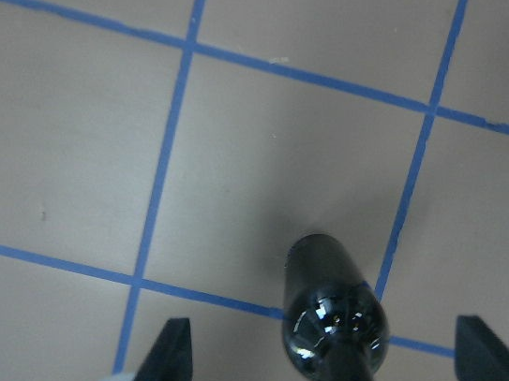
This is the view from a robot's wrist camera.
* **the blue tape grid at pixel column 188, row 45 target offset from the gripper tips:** 11 cm left, 15 cm up and 29 cm forward.
